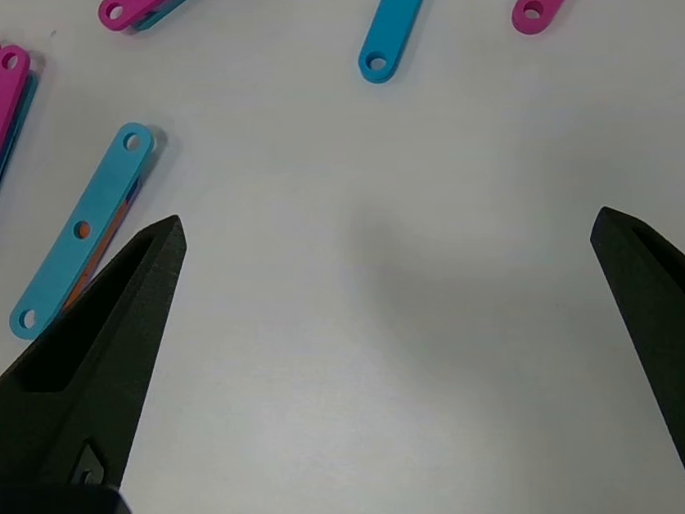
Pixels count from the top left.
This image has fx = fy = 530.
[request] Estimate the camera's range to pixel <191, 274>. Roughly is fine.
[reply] approx. 26 cm
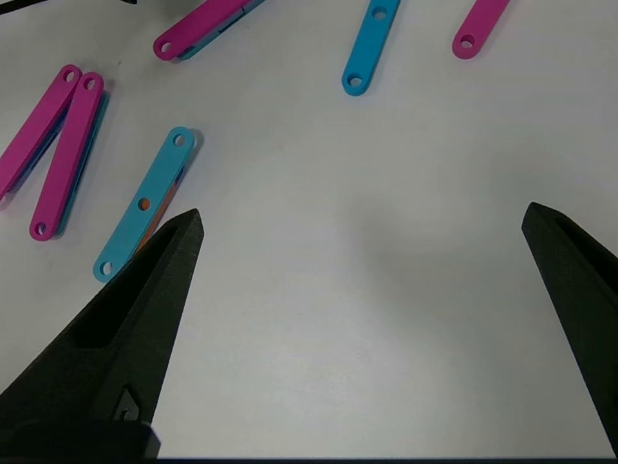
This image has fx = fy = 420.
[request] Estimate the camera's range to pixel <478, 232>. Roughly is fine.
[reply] approx. 25 cm
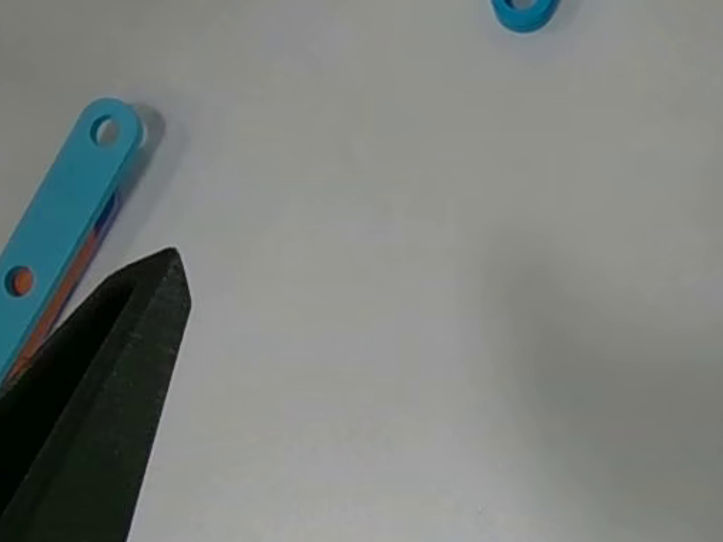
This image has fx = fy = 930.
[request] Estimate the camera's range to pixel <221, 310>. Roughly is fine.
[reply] approx. 27 cm
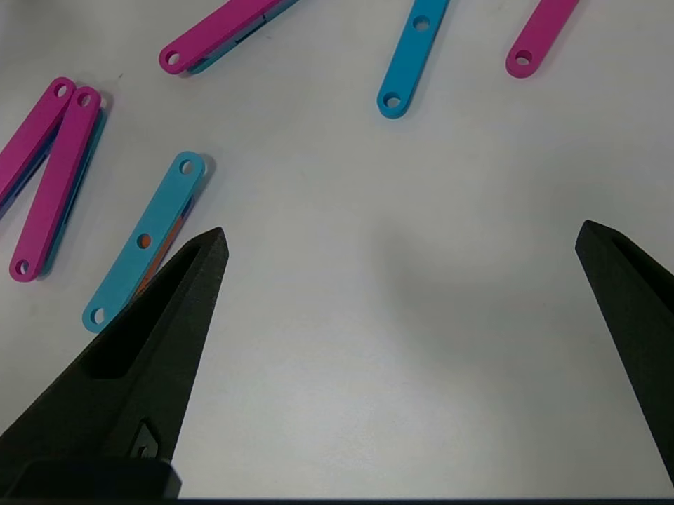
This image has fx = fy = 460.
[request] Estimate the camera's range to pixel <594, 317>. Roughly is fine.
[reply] approx. 22 cm
